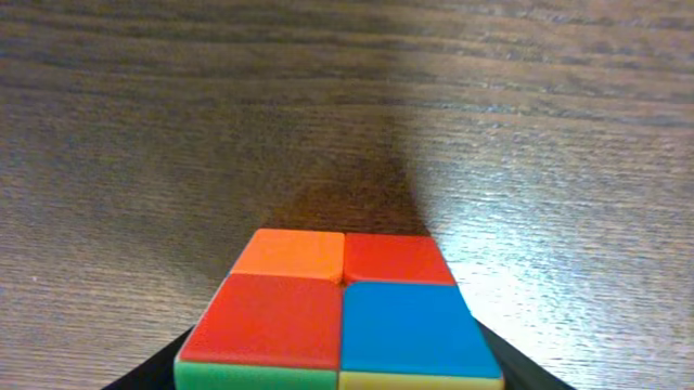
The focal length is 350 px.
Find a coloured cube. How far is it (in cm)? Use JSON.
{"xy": [401, 259], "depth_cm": 8.4}
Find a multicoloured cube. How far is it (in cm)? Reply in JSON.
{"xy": [338, 313], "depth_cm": 6.5}
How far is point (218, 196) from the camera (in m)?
0.096
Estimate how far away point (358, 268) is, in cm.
7.9
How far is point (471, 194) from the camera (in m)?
0.094
